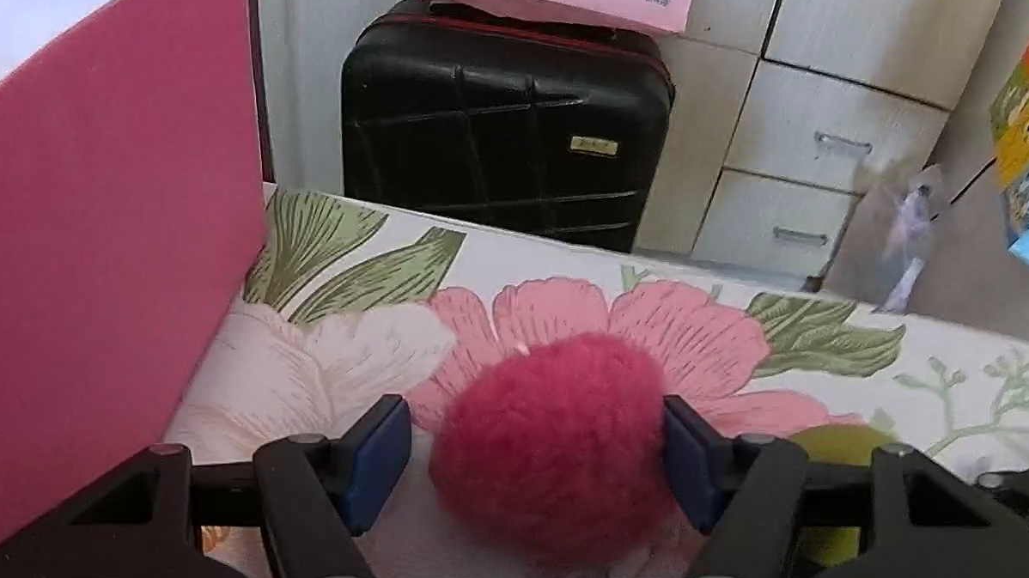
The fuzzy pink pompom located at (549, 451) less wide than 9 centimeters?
Yes

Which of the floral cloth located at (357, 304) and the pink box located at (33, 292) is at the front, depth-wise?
The pink box sits closer.

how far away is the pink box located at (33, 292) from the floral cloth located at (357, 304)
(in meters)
Somewhere around 0.112 meters.

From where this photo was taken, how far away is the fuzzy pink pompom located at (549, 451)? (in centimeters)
It's roughly 13.0 centimeters from the lens.

